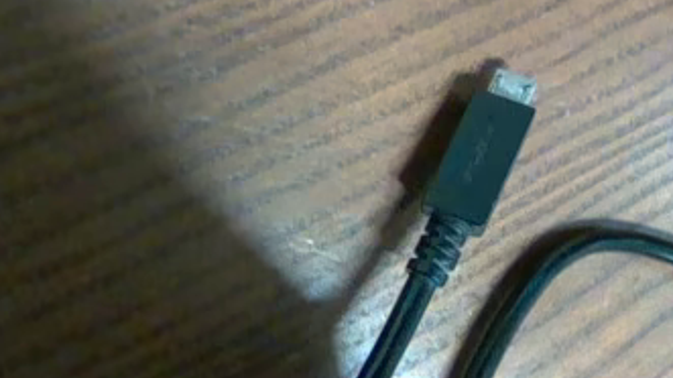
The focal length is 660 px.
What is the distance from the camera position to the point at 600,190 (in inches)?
4.93

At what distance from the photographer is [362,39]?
101mm

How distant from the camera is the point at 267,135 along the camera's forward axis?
0.313ft

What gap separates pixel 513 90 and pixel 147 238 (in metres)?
0.063

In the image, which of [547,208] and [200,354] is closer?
[200,354]

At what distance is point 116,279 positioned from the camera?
87 millimetres

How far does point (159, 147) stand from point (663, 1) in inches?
3.91

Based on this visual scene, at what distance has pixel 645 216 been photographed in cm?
13.1

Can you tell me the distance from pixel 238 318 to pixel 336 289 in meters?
0.016

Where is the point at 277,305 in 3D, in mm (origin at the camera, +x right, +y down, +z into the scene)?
(-9, 18, 98)

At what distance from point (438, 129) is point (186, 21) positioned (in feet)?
0.142

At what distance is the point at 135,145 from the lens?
0.087 metres

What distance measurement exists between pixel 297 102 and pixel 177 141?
0.019 meters

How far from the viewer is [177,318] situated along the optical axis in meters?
0.091

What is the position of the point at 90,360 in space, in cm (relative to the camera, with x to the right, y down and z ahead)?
(-3.3, 2.3, 8.6)

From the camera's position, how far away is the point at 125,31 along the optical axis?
8.6 centimetres

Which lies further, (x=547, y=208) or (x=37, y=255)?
(x=547, y=208)

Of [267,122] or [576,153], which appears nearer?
[267,122]

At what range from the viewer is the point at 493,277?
0.116 meters

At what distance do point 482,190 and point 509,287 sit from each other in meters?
0.025

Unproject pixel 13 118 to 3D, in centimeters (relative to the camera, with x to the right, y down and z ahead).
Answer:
(-4.0, -0.9, 8.1)
